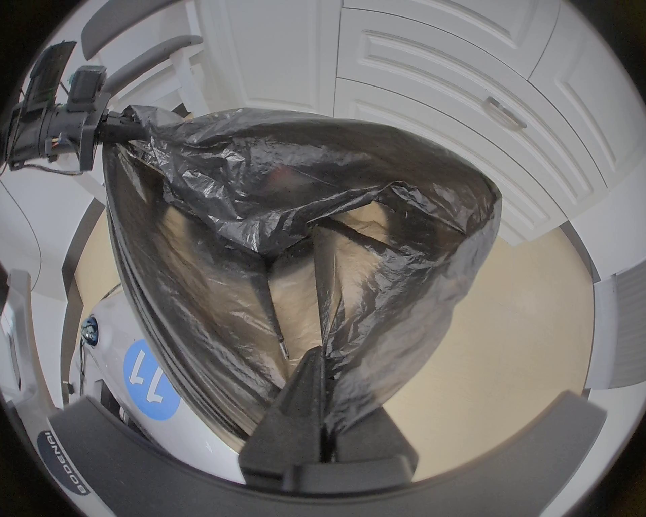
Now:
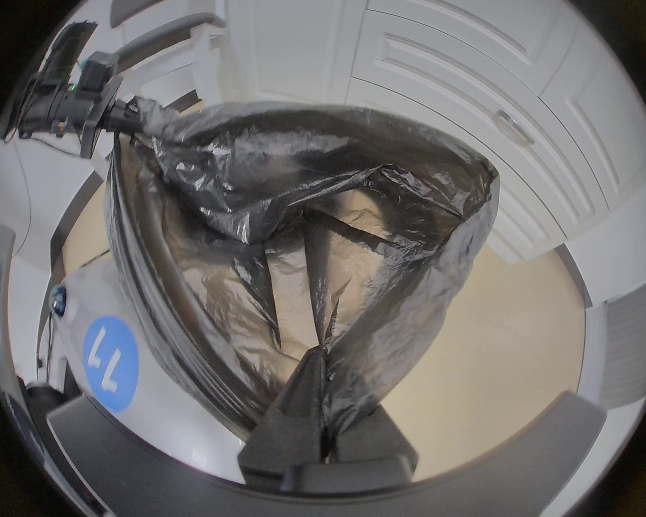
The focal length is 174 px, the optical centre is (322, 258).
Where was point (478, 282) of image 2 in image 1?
[481, 267]
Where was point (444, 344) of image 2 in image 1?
[450, 329]
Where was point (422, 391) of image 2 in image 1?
[432, 376]
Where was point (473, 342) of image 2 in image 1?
[479, 326]
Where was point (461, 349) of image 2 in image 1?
[467, 334]
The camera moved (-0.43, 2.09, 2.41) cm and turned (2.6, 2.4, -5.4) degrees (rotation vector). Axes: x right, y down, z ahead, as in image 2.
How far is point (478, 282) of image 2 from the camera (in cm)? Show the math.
In image 1: (481, 267)
Lens distortion: too large to triangulate
Depth by eye ~ 43.5 cm
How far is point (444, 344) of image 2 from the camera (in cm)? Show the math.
In image 1: (450, 329)
Lens distortion: too large to triangulate
Depth by eye ~ 36.1 cm
